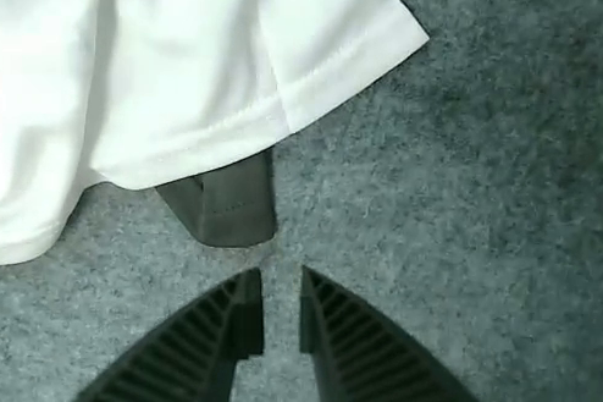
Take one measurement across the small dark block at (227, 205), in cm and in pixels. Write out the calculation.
Real span ≈ 3.5 cm
Opposite edges: (215, 170), (241, 247)
Span in the image = √((241 - 215)² + (247 - 170)²) = 81 px
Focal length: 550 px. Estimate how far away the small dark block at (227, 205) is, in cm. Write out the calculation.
Depth = focal length × real span / span in the image = 550 × 3.5 / 81 = 23.8 cm
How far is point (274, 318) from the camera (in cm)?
24.4
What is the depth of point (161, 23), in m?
0.188
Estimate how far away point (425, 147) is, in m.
0.227
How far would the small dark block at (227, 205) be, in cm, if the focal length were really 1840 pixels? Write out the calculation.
Depth = focal length × real span / span in the image = 1840 × 3.5 / 81 = 79.5 cm
